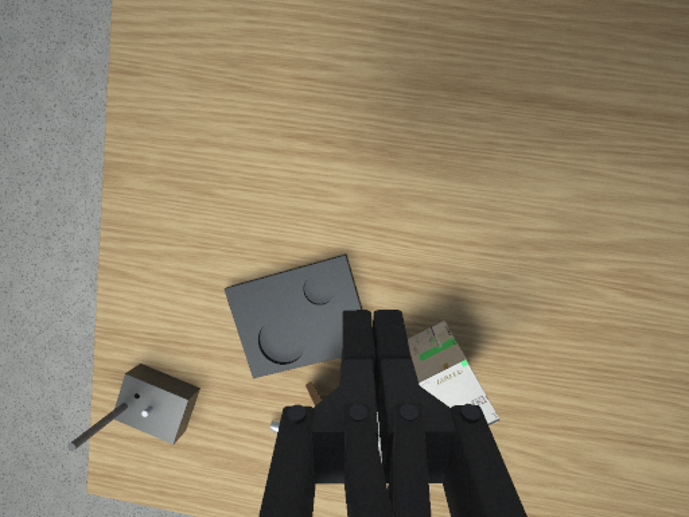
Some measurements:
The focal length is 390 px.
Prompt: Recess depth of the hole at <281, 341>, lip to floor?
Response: 6 mm.

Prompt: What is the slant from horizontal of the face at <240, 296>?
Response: 0°.

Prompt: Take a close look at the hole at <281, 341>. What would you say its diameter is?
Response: 48 mm.

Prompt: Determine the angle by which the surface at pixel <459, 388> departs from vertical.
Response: 90°.

